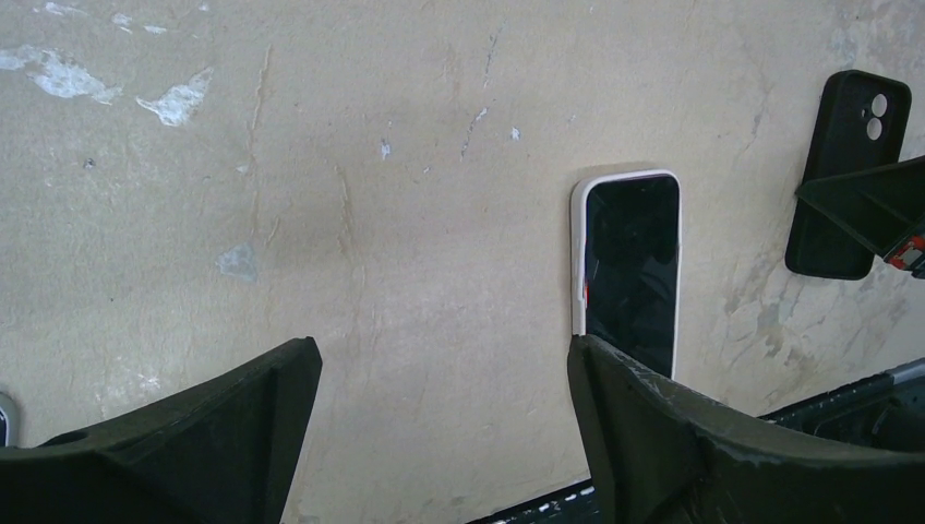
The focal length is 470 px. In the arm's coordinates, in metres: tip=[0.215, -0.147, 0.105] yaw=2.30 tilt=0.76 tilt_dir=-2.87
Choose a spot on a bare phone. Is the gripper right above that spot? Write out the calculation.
Bare phone: pixel (627, 202)
Going straight down, the gripper lands at: (379, 285)
Offset right in the picture ≈ 0.143 m
Offset up in the picture ≈ 0.041 m
Picture right, in the arm's axes = (cos(yaw), sin(yaw)) = (cos(2.30), sin(2.30)) = (-0.666, 0.746)
Picture up, in the arm's axes = (-sin(yaw), cos(yaw)) = (-0.746, -0.666)
Move = offset right × picture right + offset up × picture up = 0.143 × (-0.666, 0.746) + 0.041 × (-0.746, -0.666) = (-0.126, 0.079) m
Target = tip + move = (0.215, -0.147) + (-0.126, 0.079) = (0.089, -0.068) m
Distance to move = √((-0.126)² + 0.079²) = 0.149 m
Lined up (within 0.02 m)? 0.149 ≥ 0.02, so no
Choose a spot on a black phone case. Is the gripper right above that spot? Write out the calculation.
Black phone case: pixel (827, 255)
Going straight down, the gripper lands at: (379, 285)
Offset right in the picture ≈ 0.354 m
Offset up in the picture ≈ -0.001 m
Picture right, in the arm's axes = (cos(yaw), sin(yaw)) = (cos(2.30), sin(2.30)) = (-0.666, 0.746)
Picture up, in the arm's axes = (-sin(yaw), cos(yaw)) = (-0.746, -0.666)
Move = offset right × picture right + offset up × picture up = 0.354 × (-0.666, 0.746) + (-0.001) × (-0.746, -0.666) = (-0.235, 0.265) m
Target = tip + move = (0.215, -0.147) + (-0.235, 0.265) = (-0.020, 0.118) m
Distance to move = √((-0.235)² + 0.265²) = 0.354 m
Lined up (within 0.02 m)? 0.354 ≥ 0.02, so no
